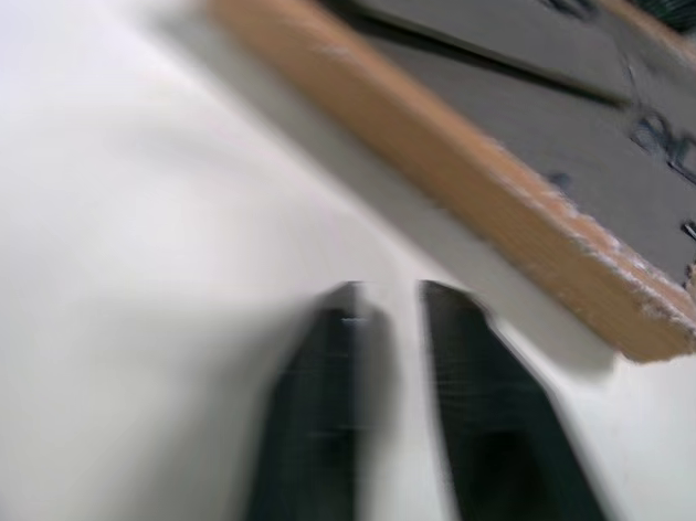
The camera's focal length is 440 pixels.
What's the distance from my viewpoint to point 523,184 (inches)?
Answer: Around 4 in
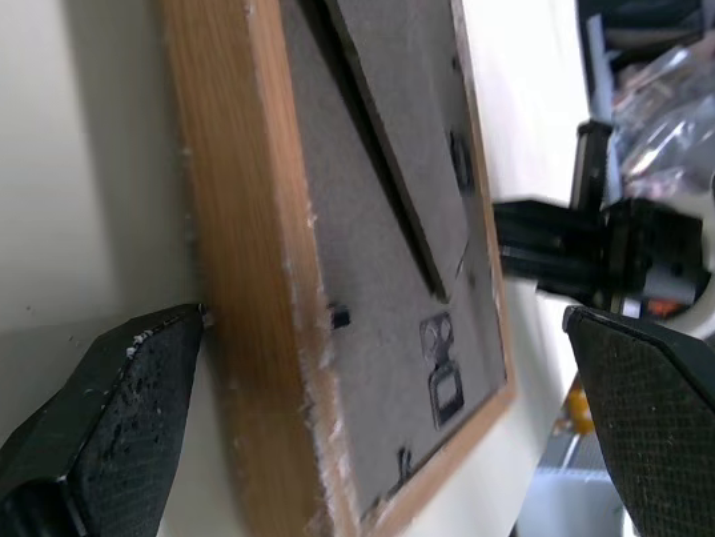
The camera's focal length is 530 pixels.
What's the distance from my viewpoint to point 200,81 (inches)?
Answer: Around 3 in
